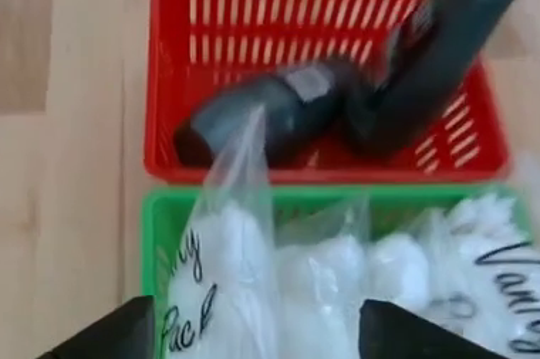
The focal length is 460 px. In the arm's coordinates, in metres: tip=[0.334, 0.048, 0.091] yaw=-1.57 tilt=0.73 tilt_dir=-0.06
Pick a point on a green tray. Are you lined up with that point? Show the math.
Green tray: pixel (148, 220)
Going straight down, the gripper lands at: (239, 338)
Gap right in the image ≈ -0.033 m
Gap up in the image ≈ 0.046 m
Image right, in the arm's axes = (cos(yaw), sin(yaw)) = (cos(-1.57), sin(-1.57)) = (0.001, -1.000)
Image up, in the arm's axes = (-sin(yaw), cos(yaw)) = (1.000, 0.001)
Move = gap right × image right + gap up × image up = -0.033 × (0.001, -1.000) + 0.046 × (1.000, 0.001) = (0.046, 0.033) m
New position = tip + move = (0.334, 0.048) + (0.046, 0.033) = (0.380, 0.081) m
Distance to move = √(0.046² + 0.033²) = 0.057 m
Lined up (within 0.02 m)? 0.057 ≥ 0.02, so no
